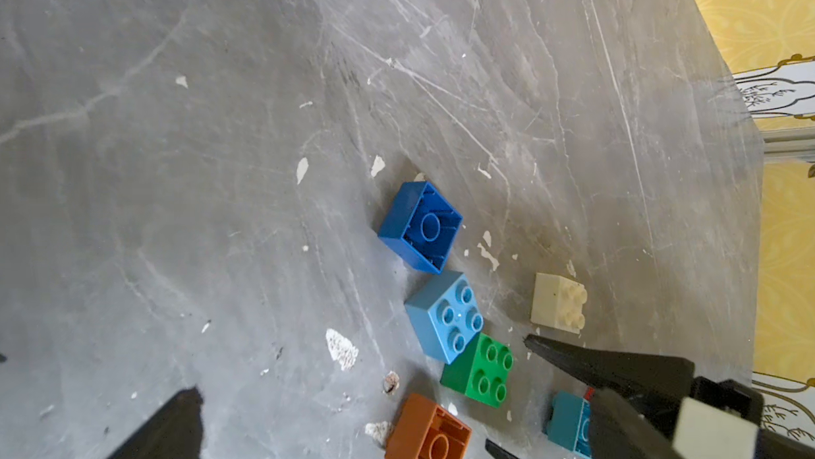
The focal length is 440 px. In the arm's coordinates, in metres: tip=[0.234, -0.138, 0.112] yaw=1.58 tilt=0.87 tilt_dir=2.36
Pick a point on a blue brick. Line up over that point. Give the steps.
Blue brick: pixel (448, 321)
Spot straight below the gripper: (221, 324)
Gap right in the picture ≈ 0.106 m
Gap up in the picture ≈ -0.010 m
Picture right, in the arm's axes = (cos(yaw), sin(yaw)) = (cos(1.58), sin(1.58)) = (-0.009, 1.000)
Picture up, in the arm's axes = (-sin(yaw), cos(yaw)) = (-1.000, -0.009)
Move = gap right × picture right + gap up × picture up = 0.106 × (-0.009, 1.000) + (-0.010) × (-1.000, -0.009) = (0.009, 0.106) m
Target = tip + move = (0.234, -0.138) + (0.009, 0.106) = (0.243, -0.032) m
Distance to move = √(0.009² + 0.106²) = 0.106 m
Lined up before moving (within 0.02 m)? 0.106 ≥ 0.02, so no
